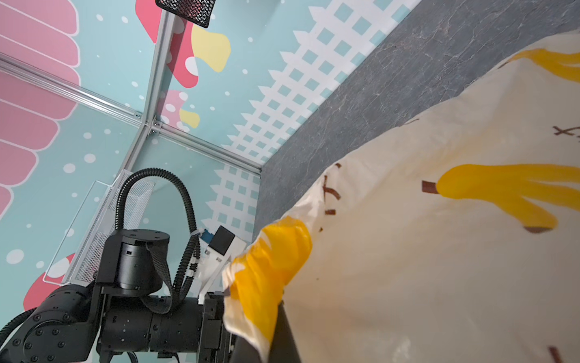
The distance from the camera to the point at <180, 229> exceeds that to the point at <191, 29> by 208 millimetres.
Seen from the camera, of the point at <112, 82> and the point at <343, 49> the further one is the point at <112, 82>.
The camera sees the point at <267, 55> at a depth of 653 millimetres.
As far as I can tell, the point at <268, 92> is 747 millimetres from the camera.
